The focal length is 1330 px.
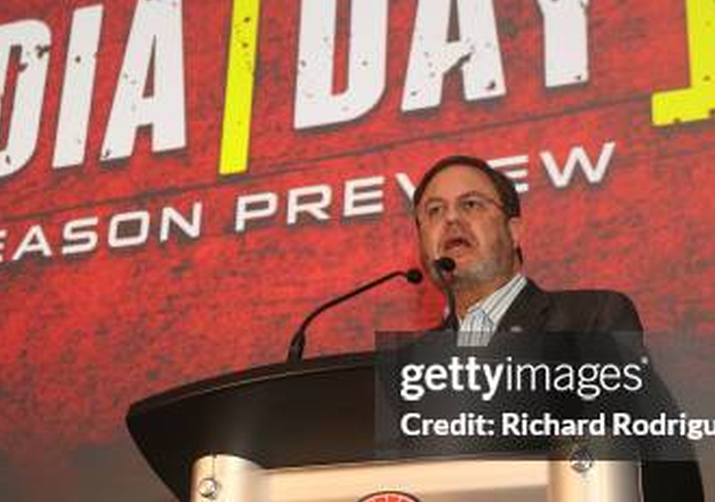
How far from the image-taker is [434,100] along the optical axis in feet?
8.42

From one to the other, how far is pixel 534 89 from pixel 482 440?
1431 mm

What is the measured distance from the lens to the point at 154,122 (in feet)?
9.16

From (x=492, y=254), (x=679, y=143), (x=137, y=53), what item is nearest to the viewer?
(x=492, y=254)

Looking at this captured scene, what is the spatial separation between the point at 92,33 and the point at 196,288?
2.53 ft

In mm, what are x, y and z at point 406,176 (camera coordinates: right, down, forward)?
(90, -140, 2503)

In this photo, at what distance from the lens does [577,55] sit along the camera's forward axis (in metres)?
2.50

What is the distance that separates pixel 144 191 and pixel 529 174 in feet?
2.63

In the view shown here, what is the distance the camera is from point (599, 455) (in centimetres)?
109

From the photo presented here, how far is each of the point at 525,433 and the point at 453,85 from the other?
4.91 feet

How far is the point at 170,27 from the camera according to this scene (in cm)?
291

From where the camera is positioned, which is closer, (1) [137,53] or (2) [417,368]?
(2) [417,368]

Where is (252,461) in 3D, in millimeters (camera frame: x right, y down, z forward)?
(-95, 192, 1208)

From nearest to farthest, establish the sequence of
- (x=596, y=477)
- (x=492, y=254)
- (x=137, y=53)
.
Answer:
(x=596, y=477), (x=492, y=254), (x=137, y=53)

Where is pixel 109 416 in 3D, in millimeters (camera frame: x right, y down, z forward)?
(-465, 311, 2476)

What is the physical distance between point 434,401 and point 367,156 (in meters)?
1.38

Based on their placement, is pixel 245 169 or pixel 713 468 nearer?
pixel 713 468

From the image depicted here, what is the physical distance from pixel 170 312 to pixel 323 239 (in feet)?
1.08

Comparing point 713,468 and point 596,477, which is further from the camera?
point 713,468

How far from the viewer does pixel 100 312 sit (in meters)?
2.59

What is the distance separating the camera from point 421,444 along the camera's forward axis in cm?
119

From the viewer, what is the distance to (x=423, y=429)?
3.92 feet

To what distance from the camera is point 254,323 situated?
2.47 metres
